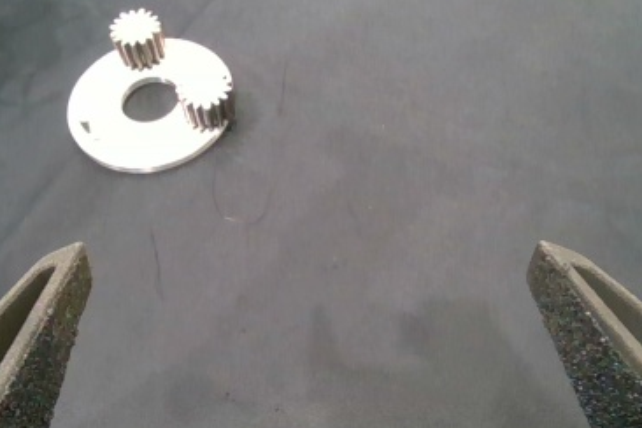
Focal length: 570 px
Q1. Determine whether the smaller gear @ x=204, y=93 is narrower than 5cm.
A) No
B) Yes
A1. B)

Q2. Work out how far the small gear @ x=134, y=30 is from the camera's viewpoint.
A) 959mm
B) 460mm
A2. B)

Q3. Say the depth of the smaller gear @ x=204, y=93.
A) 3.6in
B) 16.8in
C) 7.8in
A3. B)

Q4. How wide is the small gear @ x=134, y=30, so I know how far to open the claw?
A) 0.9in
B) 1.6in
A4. B)

